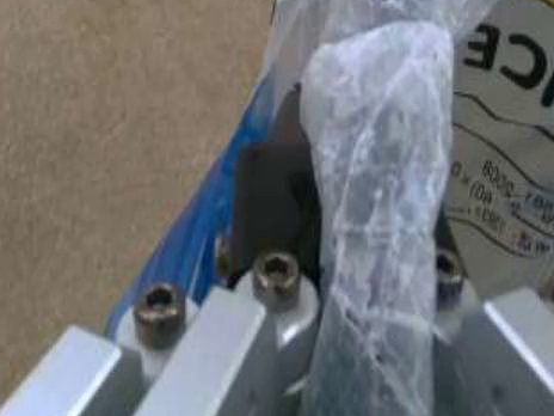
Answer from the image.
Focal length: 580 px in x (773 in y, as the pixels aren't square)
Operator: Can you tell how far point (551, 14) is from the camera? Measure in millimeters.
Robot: It's roughly 176 mm from the lens.
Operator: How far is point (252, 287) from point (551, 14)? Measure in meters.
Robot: Somewhere around 0.13 m.
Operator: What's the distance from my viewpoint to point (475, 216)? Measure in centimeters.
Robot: About 25 cm.
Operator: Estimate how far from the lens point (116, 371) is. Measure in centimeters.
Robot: The camera is 8 cm from point (116, 371).
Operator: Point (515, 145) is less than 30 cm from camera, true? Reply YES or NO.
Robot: YES
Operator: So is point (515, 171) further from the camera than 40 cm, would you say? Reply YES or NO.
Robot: NO
